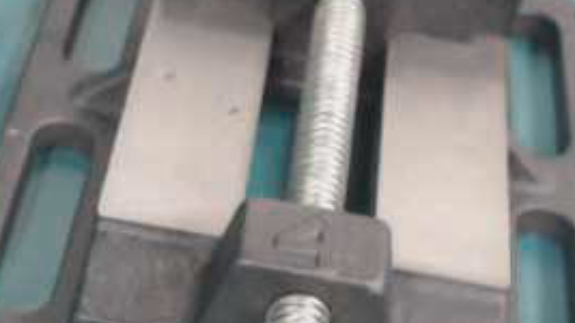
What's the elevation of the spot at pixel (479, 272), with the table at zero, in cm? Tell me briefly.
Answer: The spot at pixel (479, 272) is 2.9 centimetres above the table.
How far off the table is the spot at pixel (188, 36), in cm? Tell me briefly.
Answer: Relative to the table, the height of the spot at pixel (188, 36) is 2.7 centimetres.
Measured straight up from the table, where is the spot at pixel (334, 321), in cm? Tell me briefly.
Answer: Measured up from the table, the spot at pixel (334, 321) is at 3.9 centimetres.
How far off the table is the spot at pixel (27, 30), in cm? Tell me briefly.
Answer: The spot at pixel (27, 30) is 0.0 centimetres above the table.
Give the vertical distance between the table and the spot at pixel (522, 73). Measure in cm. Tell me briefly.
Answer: Relative to the table, the height of the spot at pixel (522, 73) is 0.0 centimetres.
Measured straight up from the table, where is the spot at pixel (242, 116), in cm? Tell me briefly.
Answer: Measured up from the table, the spot at pixel (242, 116) is at 2.8 centimetres.
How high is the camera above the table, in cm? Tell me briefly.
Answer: The lens's height over the table is 25.9 centimetres.
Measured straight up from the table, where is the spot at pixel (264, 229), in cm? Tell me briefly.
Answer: The spot at pixel (264, 229) is 5.2 centimetres above the table.
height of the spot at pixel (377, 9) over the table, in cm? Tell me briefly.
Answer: The spot at pixel (377, 9) is 3.7 centimetres above the table.
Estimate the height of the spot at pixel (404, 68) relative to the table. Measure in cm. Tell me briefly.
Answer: The spot at pixel (404, 68) is 2.9 centimetres above the table.
